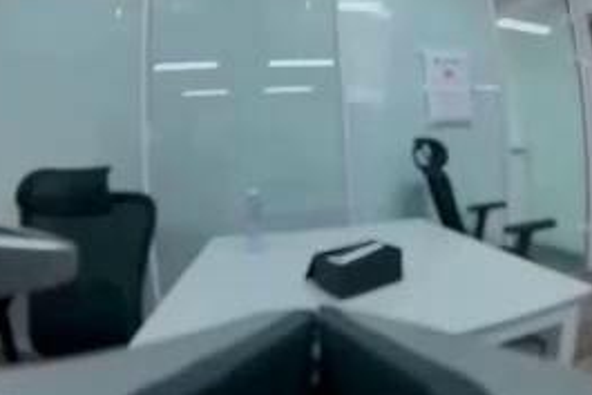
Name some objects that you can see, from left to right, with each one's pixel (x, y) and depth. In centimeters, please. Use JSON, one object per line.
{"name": "black office chair", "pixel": [112, 233], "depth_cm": 95.7}
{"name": "black tissue box", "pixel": [358, 268], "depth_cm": 78.8}
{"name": "black office chair", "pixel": [430, 155], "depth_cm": 163.5}
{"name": "white paper sheet", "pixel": [450, 99], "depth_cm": 198.1}

